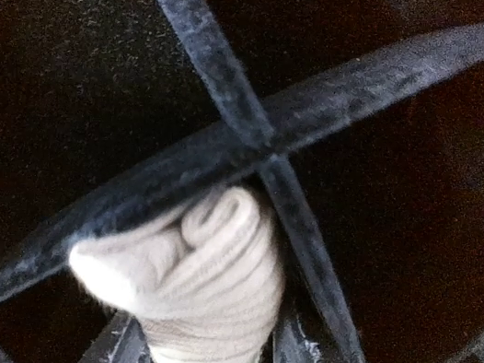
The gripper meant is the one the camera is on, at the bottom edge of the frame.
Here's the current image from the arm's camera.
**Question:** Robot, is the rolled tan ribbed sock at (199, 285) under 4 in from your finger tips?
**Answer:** yes

